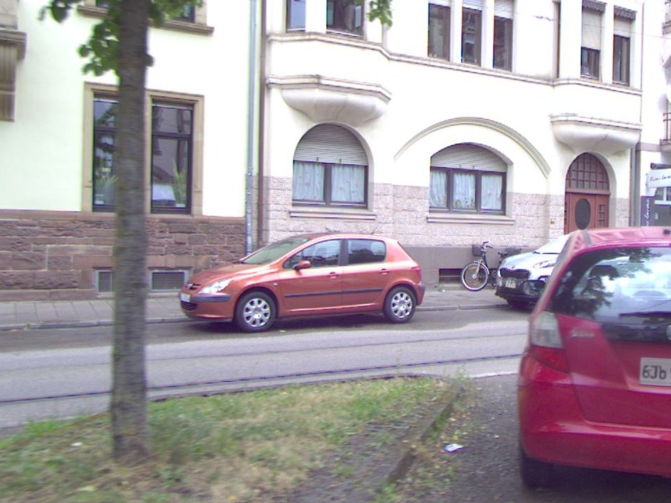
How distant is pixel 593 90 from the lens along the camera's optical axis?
720 inches

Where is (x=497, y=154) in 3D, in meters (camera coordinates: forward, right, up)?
(18.30, 4.33, 2.49)

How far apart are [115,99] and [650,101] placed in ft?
64.8

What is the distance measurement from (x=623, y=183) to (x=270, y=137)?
10.9m

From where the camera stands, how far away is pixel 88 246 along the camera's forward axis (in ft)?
45.6

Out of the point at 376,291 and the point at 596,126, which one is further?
the point at 596,126

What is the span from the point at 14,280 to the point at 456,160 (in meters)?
10.3

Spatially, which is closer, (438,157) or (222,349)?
(222,349)

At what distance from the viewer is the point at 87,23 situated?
396cm

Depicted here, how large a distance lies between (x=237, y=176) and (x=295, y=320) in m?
4.75

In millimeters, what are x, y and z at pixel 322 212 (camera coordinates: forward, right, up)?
(15781, -265, 848)

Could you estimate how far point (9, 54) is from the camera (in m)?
12.5

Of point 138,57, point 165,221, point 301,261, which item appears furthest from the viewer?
point 165,221

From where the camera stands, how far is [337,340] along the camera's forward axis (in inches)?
361

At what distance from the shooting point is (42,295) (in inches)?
528

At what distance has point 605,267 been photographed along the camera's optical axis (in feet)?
15.6

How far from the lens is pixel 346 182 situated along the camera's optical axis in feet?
54.1

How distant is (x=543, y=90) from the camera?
1829 centimetres

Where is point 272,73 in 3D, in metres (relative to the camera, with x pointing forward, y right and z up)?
(15.04, -1.32, 3.67)

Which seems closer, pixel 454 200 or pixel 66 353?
pixel 66 353

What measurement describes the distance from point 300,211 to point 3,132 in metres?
5.83

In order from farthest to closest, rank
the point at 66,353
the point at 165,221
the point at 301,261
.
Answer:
the point at 165,221 > the point at 301,261 > the point at 66,353

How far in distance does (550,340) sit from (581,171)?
17.0 metres
